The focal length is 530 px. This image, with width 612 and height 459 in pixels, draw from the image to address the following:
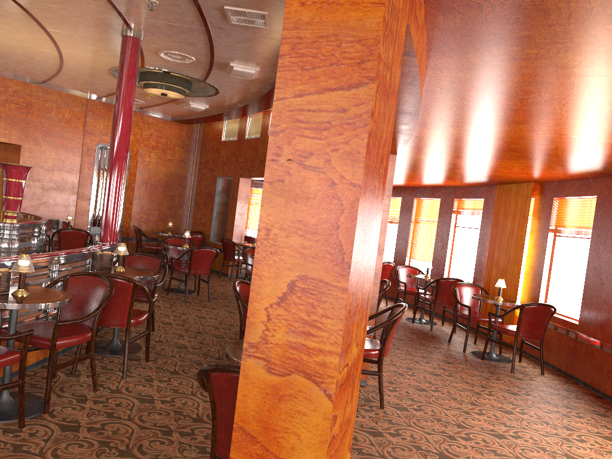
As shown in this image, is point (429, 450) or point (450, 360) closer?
point (429, 450)

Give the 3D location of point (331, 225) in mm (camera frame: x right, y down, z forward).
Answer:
(64, -28, 1342)

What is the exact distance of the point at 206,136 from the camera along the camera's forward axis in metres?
12.1

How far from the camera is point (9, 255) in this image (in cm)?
679

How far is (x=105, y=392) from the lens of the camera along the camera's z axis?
3.77 metres

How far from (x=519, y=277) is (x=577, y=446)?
3.46 metres

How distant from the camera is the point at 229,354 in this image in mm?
2532

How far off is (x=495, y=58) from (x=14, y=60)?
7.86 metres

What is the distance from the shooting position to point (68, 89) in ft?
32.0

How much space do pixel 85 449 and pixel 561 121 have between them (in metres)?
3.51

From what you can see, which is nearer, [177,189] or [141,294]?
[141,294]

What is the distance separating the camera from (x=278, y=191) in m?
1.39

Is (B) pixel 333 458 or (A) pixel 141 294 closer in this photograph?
(B) pixel 333 458

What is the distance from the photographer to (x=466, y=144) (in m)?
4.82

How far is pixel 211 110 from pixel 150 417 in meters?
7.57

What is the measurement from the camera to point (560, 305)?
642 cm

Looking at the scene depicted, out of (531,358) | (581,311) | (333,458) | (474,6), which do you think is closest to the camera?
(333,458)

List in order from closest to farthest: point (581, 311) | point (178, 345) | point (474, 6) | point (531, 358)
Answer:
point (474, 6) < point (178, 345) < point (581, 311) < point (531, 358)

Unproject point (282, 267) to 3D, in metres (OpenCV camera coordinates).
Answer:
(-0.06, 0.08, 1.38)

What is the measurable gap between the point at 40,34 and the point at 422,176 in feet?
17.9

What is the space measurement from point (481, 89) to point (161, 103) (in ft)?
26.6

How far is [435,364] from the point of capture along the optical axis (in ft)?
19.0

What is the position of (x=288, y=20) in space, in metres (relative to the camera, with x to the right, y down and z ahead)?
(-0.05, -0.56, 1.38)
